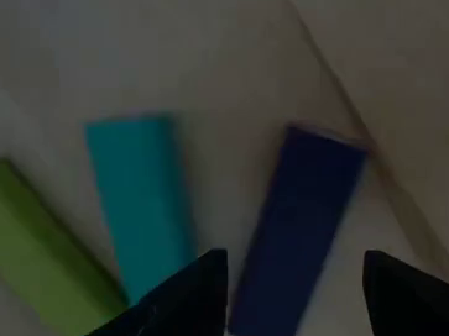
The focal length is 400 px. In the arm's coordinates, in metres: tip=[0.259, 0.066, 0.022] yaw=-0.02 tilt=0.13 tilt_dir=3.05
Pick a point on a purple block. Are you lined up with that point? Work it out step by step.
Purple block: at (293, 231)
Going straight down, the gripper lands at: (300, 238)
Offset right in the image ≈ -0.002 m
Offset up in the image ≈ 0.003 m
Image right, in the arm's axes = (cos(yaw), sin(yaw)) = (cos(-0.02), sin(-0.02)) = (1.000, -0.020)
Image up, in the arm's axes = (-sin(yaw), cos(yaw)) = (0.020, 1.000)
Move = offset right × image right + offset up × image up = -0.002 × (1.000, -0.020) + 0.003 × (0.020, 1.000) = (-0.002, 0.003) m
Goal = tip + move = (0.259, 0.066) + (-0.002, 0.003) = (0.257, 0.069) m
Length of the move = √((-0.002)² + 0.003²) = 0.004 m
Lined up (within 0.02 m)? 0.004 < 0.02, so yes
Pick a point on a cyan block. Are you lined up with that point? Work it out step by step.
Cyan block: at (140, 204)
Going straight down, the gripper lands at: (300, 238)
Offset right in the image ≈ -0.050 m
Offset up in the image ≈ 0.009 m
Image right, in the arm's axes = (cos(yaw), sin(yaw)) = (cos(-0.02), sin(-0.02)) = (1.000, -0.020)
Image up, in the arm's axes = (-sin(yaw), cos(yaw)) = (0.020, 1.000)
Move = offset right × image right + offset up × image up = -0.050 × (1.000, -0.020) + 0.009 × (0.020, 1.000) = (-0.050, 0.010) m
Goal = tip + move = (0.259, 0.066) + (-0.050, 0.010) = (0.209, 0.076) m
Length of the move = √((-0.050)² + 0.010²) = 0.051 m
Lined up (within 0.02 m)? 0.051 ≥ 0.02, so no
